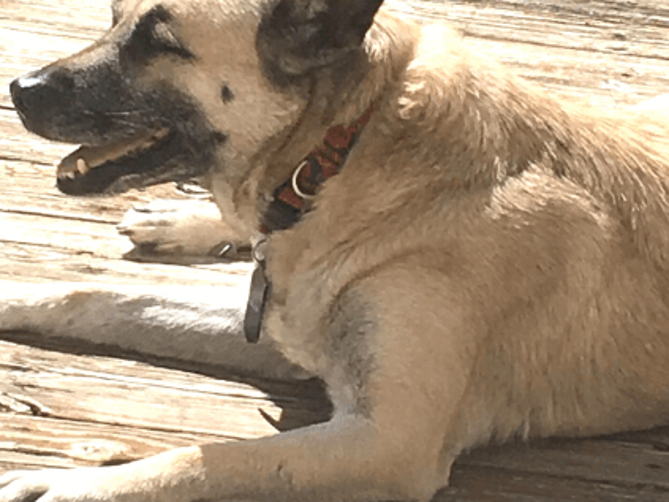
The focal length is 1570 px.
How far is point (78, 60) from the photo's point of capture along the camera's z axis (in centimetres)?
292

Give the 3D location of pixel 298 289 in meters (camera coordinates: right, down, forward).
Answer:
(-0.07, 0.07, 2.99)

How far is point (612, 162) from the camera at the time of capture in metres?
3.00

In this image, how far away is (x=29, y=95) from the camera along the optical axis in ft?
9.64

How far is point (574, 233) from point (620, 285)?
5.5 inches

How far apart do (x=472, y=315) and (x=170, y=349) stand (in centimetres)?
71

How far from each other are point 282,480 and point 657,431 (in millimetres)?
846

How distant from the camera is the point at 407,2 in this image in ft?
16.1

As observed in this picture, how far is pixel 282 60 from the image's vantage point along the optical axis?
2.79m

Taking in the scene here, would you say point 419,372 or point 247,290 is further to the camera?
point 247,290

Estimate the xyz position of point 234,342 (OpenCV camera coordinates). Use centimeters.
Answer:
(-21, 19, 326)

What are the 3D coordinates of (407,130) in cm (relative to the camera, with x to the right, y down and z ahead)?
(13, -22, 289)

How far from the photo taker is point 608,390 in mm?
3059

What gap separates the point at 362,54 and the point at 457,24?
2.05 metres

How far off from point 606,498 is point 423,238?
0.61m

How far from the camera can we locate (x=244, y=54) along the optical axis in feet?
9.21

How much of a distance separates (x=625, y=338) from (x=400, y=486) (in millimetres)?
543

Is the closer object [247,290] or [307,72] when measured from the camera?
[307,72]

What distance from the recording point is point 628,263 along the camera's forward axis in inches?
118

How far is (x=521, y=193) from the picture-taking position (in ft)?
9.62

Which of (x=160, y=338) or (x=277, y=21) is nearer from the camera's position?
(x=277, y=21)
